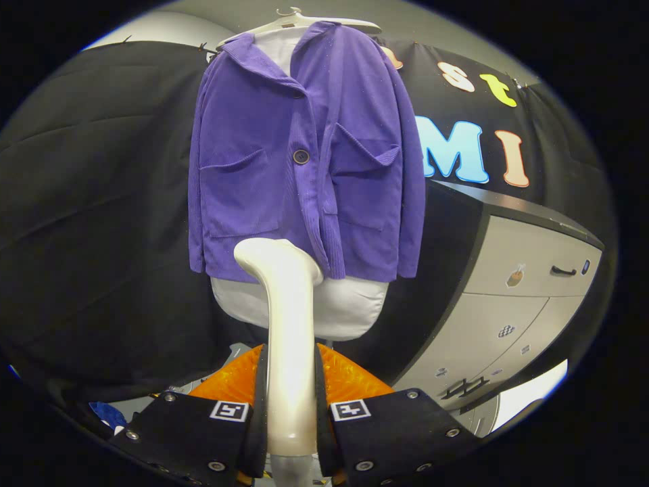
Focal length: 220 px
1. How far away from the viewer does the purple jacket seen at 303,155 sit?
267 millimetres.
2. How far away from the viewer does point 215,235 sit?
316 millimetres.
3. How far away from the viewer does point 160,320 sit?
696 millimetres.
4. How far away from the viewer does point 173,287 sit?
757 millimetres.
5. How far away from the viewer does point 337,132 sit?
250 millimetres.
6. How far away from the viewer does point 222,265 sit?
322 millimetres.
